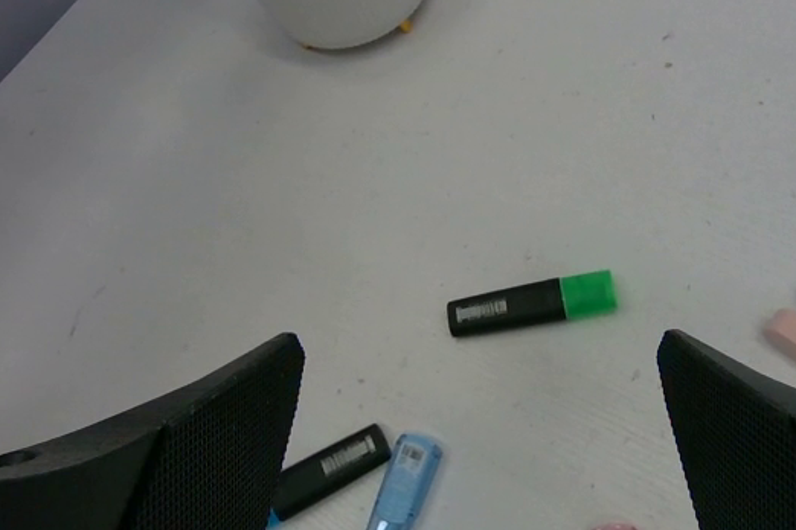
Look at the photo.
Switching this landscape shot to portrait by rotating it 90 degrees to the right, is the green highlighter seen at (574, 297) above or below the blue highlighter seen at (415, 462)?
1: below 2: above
1
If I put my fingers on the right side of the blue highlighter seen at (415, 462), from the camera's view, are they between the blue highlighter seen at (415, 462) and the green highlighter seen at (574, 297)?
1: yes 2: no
1
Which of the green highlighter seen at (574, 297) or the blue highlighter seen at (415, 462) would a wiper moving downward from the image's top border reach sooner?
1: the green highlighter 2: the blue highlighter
1
